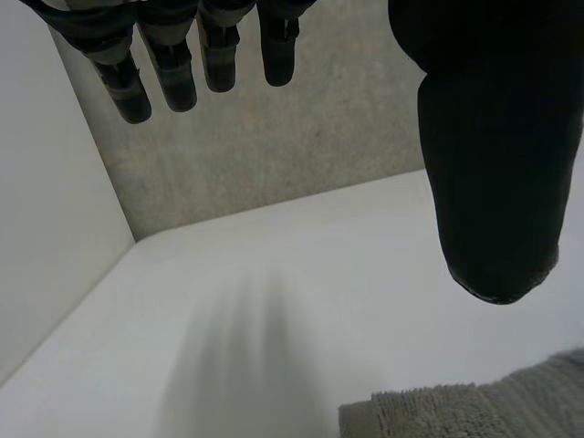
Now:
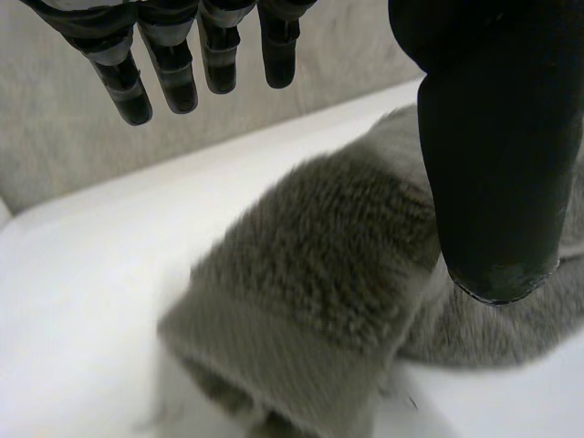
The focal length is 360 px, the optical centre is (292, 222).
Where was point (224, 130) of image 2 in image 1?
[352, 172]
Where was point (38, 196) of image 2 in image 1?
[159, 224]
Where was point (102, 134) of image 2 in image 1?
[227, 168]
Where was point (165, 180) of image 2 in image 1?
[289, 226]
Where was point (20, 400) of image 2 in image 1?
out of view
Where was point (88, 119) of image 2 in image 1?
[217, 151]
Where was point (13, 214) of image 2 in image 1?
[135, 239]
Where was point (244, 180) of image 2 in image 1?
[390, 244]
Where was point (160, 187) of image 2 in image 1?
[284, 235]
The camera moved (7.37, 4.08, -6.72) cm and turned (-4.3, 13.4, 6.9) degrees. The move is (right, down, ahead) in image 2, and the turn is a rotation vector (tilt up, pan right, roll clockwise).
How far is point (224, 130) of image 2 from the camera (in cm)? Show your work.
Match in image 1: (352, 172)
Lens distortion: small
Without the rotation = (352, 172) rotated by (4.3, -13.4, -6.9) degrees = (260, 143)
Parallax in x = 260 - 224 = 36 px
Pixels from centre = 260 - 292 = -32 px
Depth = (focal length · move right - pixels from centre · move ahead) / parallax = (360 · 7.37 - (-32) · (-6.72)) / 36 = (2653.2 - 215.04) / 36 = 2438.16 / 36 = 67.7 cm
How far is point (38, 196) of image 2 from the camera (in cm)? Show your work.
Match in image 1: (159, 224)
Lens distortion: small
Without the rotation = (159, 224) rotated by (4.3, -13.4, -6.9) degrees = (52, 219)
Parallax in y = 219 - 196 = 23 px
Pixels from centre = 219 - 222 = -3 px
Depth = (focal length · move down - pixels from centre · move ahead) / parallax = (360 · 4.08 - (-3) · (-6.72)) / 23 = (1468.8 - 20.16) / 23 = 1448.64 / 23 = 63.0 cm
